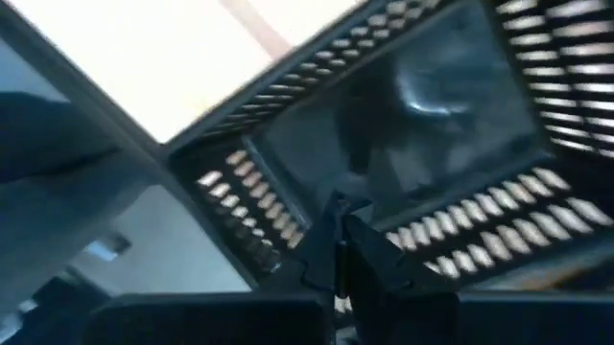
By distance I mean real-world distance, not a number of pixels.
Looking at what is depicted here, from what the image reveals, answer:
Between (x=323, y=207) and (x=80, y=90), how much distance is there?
0.521ft

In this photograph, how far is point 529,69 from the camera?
0.420ft

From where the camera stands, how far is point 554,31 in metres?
0.104

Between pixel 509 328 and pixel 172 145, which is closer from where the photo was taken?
pixel 509 328

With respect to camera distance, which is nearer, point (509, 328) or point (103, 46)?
point (509, 328)

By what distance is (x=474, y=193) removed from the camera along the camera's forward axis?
0.159 m

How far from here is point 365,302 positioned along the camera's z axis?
0.074 meters

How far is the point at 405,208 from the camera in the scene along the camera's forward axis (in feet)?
0.559

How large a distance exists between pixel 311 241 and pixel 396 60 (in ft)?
0.335

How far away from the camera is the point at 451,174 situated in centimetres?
15.9

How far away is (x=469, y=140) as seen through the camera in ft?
0.500

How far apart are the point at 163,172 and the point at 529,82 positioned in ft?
0.518

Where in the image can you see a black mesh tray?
(500, 240)

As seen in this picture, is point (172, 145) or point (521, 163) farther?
point (521, 163)

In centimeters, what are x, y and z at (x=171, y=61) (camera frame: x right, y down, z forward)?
(-7.6, -6.0, 16.6)

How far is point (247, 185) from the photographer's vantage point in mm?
160

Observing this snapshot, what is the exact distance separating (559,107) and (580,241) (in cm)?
5.2

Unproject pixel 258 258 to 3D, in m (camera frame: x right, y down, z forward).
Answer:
(-0.026, 0.040, 0.146)
